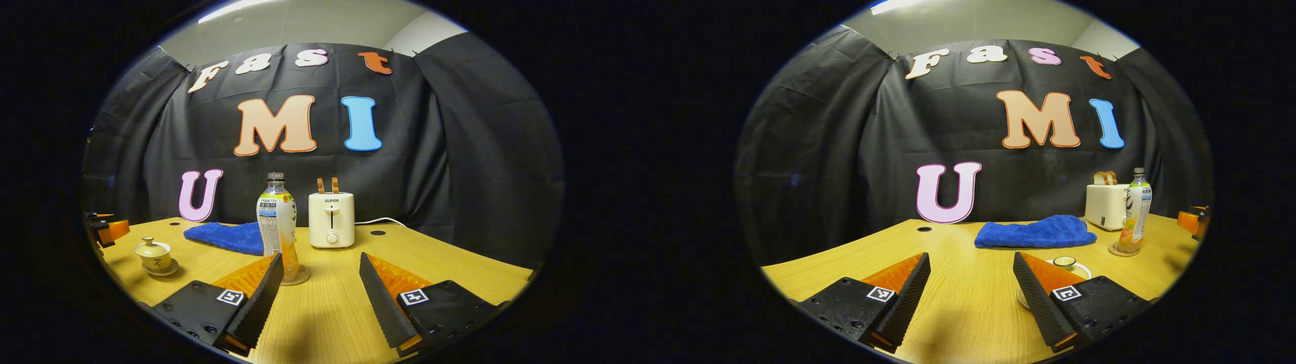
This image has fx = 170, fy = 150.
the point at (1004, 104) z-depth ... 647 millimeters
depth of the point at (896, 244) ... 401 millimeters
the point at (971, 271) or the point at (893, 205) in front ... The point at (971, 271)
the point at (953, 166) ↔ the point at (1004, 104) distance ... 405 millimeters
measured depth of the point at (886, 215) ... 698 millimeters
